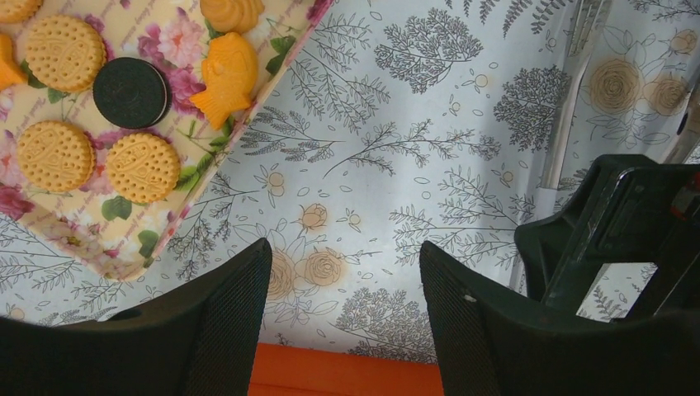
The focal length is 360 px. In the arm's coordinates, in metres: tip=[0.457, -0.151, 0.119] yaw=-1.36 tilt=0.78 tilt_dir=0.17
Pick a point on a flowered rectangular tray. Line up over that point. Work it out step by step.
Flowered rectangular tray: at (112, 233)
Going straight down, the gripper lands at: (342, 213)
Offset right in the picture ≈ -0.169 m
Offset up in the picture ≈ -0.014 m
Picture right, in the arm's axes = (cos(yaw), sin(yaw)) = (cos(-1.36), sin(-1.36)) = (0.209, -0.978)
Picture up, in the arm's axes = (-sin(yaw), cos(yaw)) = (0.978, 0.209)
Move = offset right × picture right + offset up × picture up = -0.169 × (0.209, -0.978) + (-0.014) × (0.978, 0.209) = (-0.049, 0.162) m
Target = tip + move = (0.457, -0.151) + (-0.049, 0.162) = (0.408, 0.011) m
Distance to move = √((-0.049)² + 0.162²) = 0.169 m
Lined up before moving (within 0.02 m)? 0.169 ≥ 0.02, so no
